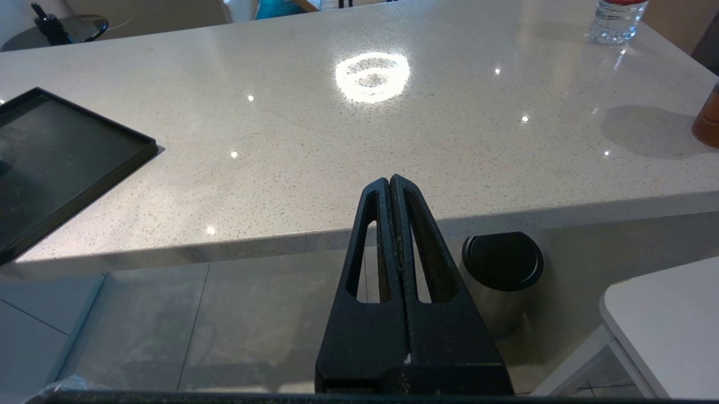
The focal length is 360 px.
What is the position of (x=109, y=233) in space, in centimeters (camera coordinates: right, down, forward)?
(-28.7, 3.5, 40.7)

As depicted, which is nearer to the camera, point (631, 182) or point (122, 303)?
point (631, 182)

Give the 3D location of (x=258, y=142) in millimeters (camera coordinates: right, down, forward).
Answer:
(-140, -82, 488)

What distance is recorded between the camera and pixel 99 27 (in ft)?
4.893

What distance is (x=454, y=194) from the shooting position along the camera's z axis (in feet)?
1.281

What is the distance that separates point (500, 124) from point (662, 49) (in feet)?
1.006

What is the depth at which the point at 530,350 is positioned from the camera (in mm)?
1035

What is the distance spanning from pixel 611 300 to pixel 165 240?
487mm

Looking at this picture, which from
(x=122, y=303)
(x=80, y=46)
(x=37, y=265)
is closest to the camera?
(x=37, y=265)

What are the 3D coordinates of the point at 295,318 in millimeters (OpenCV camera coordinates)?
(-217, 376, 1166)

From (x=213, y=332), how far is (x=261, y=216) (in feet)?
3.101

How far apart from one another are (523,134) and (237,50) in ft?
1.763

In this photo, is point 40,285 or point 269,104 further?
point 40,285

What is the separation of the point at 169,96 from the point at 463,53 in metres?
0.488

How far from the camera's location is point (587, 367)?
47.4cm

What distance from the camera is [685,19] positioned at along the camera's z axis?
1.817 metres

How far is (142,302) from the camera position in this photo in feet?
4.139

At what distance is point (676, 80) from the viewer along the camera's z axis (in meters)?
0.480

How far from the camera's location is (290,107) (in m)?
0.536

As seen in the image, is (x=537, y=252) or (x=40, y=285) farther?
(x=40, y=285)

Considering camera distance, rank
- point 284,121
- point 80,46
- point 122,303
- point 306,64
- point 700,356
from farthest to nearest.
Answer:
point 122,303 > point 80,46 > point 306,64 > point 284,121 > point 700,356

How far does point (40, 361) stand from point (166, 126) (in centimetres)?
95.3

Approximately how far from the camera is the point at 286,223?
0.388m
